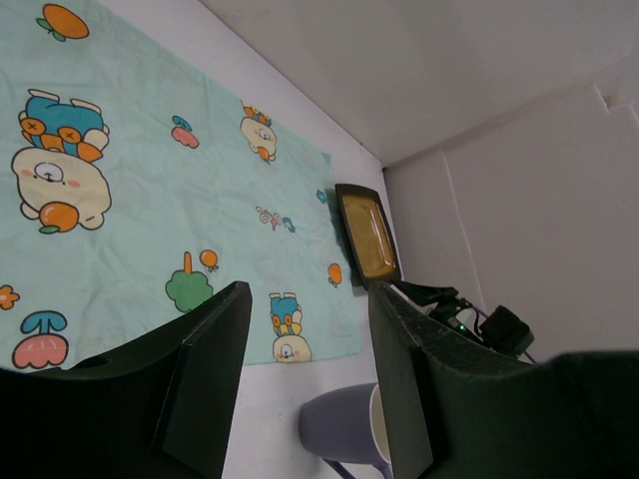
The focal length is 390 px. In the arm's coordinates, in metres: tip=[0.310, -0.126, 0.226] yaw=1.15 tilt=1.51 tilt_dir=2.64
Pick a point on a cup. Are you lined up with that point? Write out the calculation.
Cup: pixel (342, 428)
Spot straight below the gripper: (45, 374)
Offset right in the image ≈ 0.274 m
Offset up in the image ≈ -0.005 m
Image right, in the arm's axes = (cos(yaw), sin(yaw)) = (cos(1.15), sin(1.15)) = (0.408, 0.913)
Image up, in the arm's axes = (-sin(yaw), cos(yaw)) = (-0.913, 0.408)
Move = offset right × image right + offset up × image up = 0.274 × (0.408, 0.913) + (-0.005) × (-0.913, 0.408) = (0.116, 0.248) m
Target = tip + move = (0.310, -0.126) + (0.116, 0.248) = (0.426, 0.122) m
Length of the move = √(0.116² + 0.248²) = 0.274 m
Lined up (within 0.02 m)? 0.274 ≥ 0.02, so no
